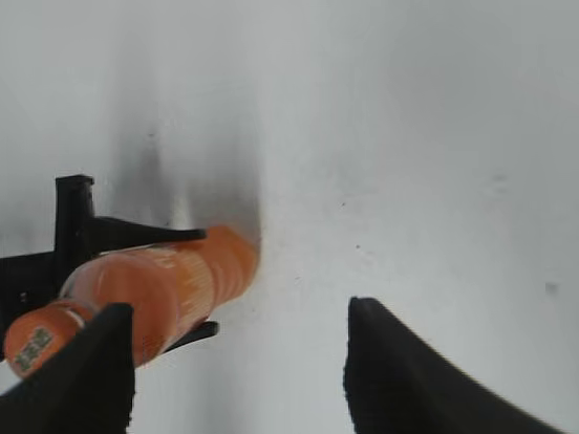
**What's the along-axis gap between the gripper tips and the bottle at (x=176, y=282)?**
Approximately 13.8 cm.

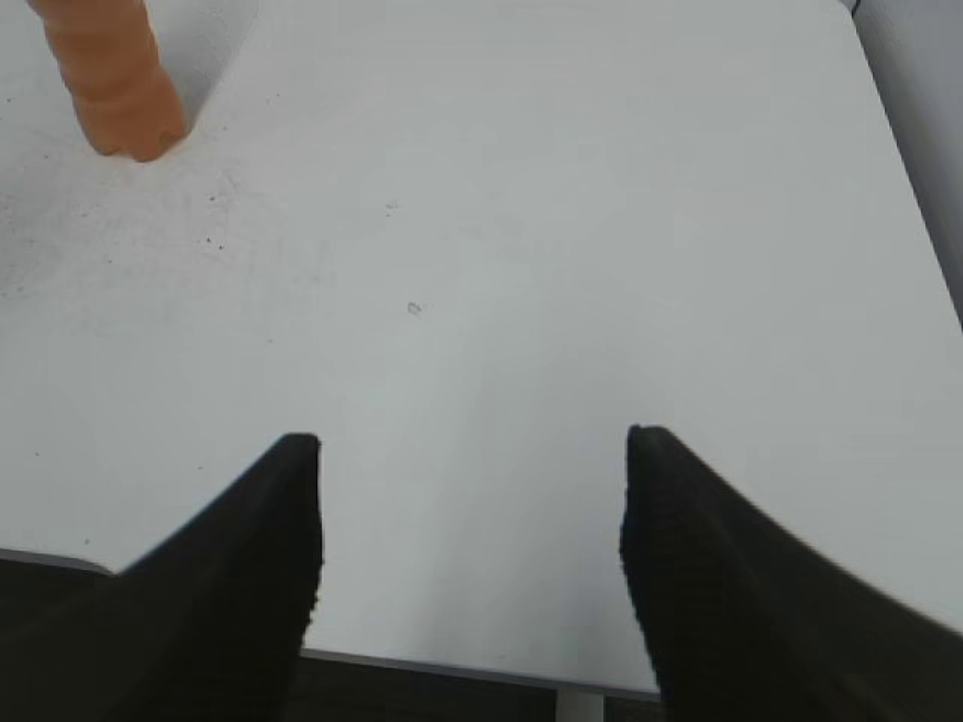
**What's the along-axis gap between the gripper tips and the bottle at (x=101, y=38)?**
Approximately 33.8 cm.

